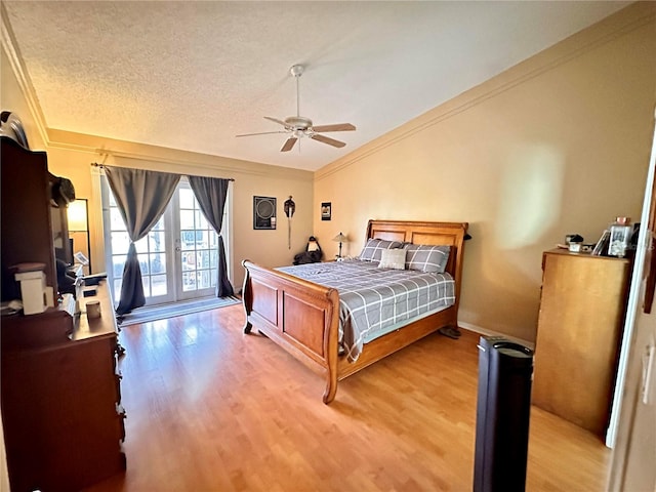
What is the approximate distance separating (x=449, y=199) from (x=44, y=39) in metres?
4.01

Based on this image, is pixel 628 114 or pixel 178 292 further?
pixel 178 292

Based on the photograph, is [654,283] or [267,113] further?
[267,113]

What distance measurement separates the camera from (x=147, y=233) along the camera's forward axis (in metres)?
3.94

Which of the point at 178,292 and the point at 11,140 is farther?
the point at 178,292

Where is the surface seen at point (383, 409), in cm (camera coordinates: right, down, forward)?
(42, 123, 208)

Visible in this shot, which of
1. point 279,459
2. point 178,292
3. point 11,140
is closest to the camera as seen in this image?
point 11,140

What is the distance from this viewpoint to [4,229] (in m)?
1.21

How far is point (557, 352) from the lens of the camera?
205cm

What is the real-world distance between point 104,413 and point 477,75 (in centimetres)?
424

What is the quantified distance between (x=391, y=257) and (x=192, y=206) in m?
3.21

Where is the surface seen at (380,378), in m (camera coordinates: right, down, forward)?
(0.47, 1.18, 2.48)

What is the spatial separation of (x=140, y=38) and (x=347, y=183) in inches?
139

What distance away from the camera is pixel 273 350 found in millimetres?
2959

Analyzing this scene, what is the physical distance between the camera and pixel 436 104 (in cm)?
354

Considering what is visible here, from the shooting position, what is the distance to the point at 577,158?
2.65 meters

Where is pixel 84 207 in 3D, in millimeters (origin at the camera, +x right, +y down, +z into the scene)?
(-2935, -463, 3346)

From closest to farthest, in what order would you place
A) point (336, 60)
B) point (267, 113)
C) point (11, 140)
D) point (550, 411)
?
point (11, 140), point (550, 411), point (336, 60), point (267, 113)

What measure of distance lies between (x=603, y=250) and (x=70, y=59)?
4200 millimetres

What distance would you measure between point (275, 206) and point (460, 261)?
11.0ft

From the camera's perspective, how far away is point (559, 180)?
276 cm

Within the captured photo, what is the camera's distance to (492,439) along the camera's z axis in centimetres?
108

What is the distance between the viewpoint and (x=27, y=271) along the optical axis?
121 centimetres
